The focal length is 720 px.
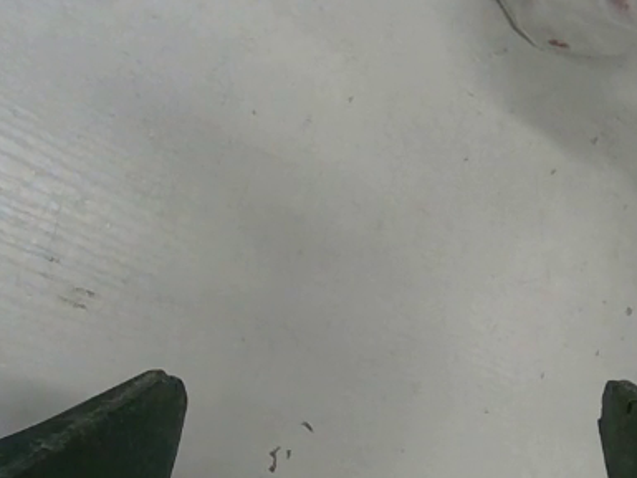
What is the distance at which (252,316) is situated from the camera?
0.241 metres

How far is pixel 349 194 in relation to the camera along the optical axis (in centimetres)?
26.3

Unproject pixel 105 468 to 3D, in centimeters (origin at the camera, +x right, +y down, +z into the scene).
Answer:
(-3.4, 3.7, 11.6)

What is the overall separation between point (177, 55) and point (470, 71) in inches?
4.79

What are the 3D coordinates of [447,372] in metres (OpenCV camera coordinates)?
(0.052, 0.054, 0.280)

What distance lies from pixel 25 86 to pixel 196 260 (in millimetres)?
67

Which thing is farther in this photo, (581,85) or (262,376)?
(581,85)

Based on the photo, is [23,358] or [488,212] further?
[488,212]

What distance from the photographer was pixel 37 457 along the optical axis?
99mm

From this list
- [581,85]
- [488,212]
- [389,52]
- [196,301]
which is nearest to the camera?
[196,301]

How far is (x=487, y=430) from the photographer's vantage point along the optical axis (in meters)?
0.290

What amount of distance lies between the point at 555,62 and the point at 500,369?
141 mm

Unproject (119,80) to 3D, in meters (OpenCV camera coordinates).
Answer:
(-0.057, -0.046, 0.225)

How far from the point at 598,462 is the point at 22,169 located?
0.274 m

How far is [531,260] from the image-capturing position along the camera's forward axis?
0.307 metres

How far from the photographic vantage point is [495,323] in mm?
295

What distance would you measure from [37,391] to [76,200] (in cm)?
5.5

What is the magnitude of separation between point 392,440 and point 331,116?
122 millimetres

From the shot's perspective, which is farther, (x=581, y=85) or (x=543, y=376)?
(x=581, y=85)

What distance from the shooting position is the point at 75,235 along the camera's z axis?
21.6cm

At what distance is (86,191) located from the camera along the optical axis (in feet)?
0.716

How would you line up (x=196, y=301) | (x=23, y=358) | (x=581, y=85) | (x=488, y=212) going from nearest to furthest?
(x=23, y=358), (x=196, y=301), (x=488, y=212), (x=581, y=85)

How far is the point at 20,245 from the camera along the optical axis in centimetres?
20.8
